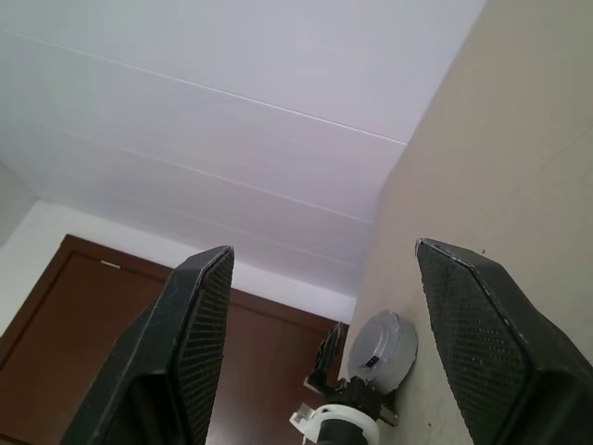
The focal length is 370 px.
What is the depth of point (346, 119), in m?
0.799
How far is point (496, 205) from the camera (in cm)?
29.8
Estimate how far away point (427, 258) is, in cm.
9.7
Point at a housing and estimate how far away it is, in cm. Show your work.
Position in the image: (383, 345)
Edge pixels: (367, 381), (402, 317)
Size in the image = sqrt((402 - 367)^2 + (381 - 317)^2) = 73 px
Physical size: about 7.7 cm
Depth = focal length * physical size / size in the image = 370 * 7.7 / 73 = 39.0 cm
